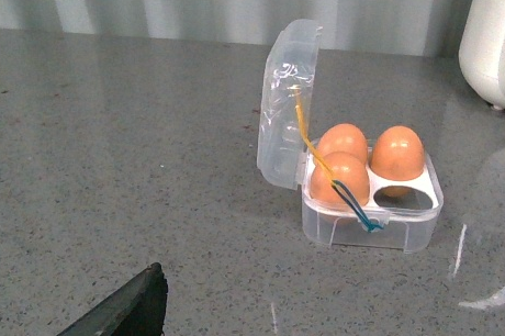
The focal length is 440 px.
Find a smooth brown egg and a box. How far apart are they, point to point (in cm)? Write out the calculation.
Smooth brown egg: at (344, 137), depth ≈ 33.0 cm
Box: at (407, 219), depth ≈ 29.5 cm
Difference across the image ≈ 7.1 cm
Depth difference = 33.0 − 29.5 = 3.5 cm
Straight-line distance = √(difference across the image² + depth difference²) = √(7.1² + 3.5²) = 7.9 cm
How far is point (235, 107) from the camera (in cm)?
51.7
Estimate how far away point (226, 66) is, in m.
0.651
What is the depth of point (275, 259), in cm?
29.9
